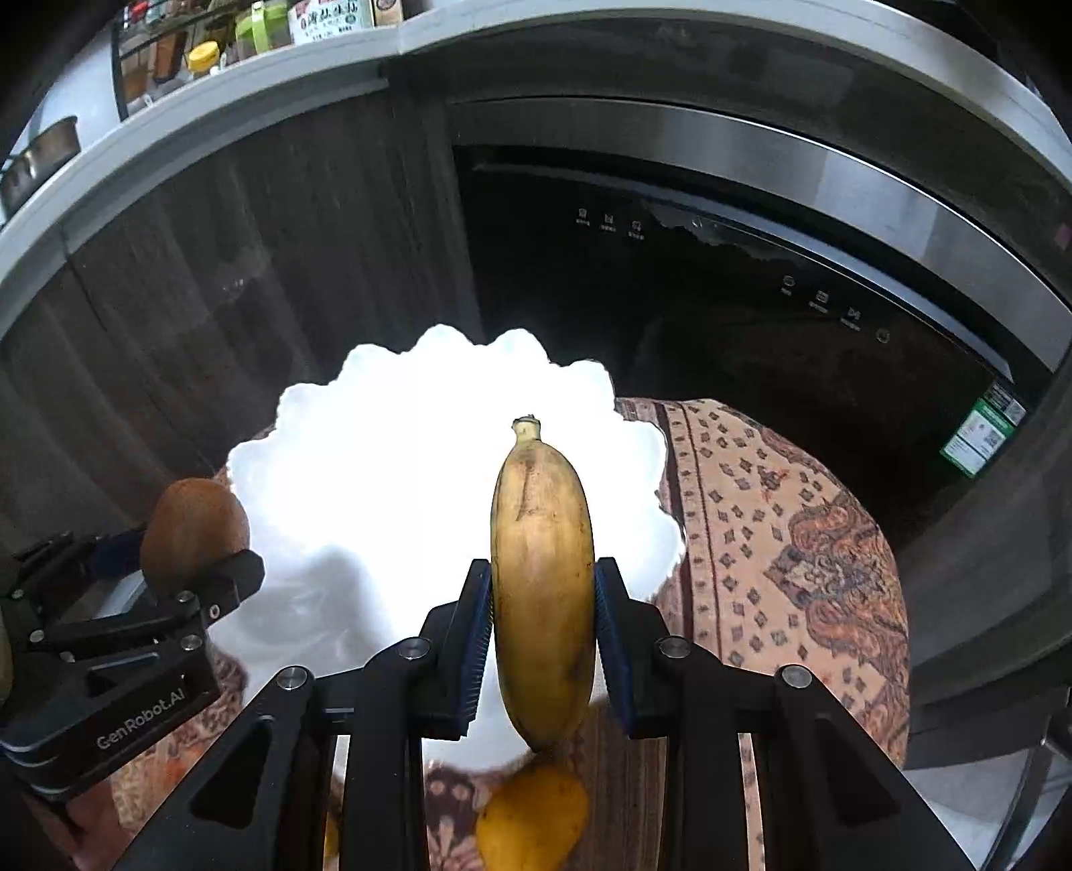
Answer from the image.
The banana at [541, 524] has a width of 2.7 centimetres.
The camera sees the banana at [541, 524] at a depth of 10.8 centimetres.
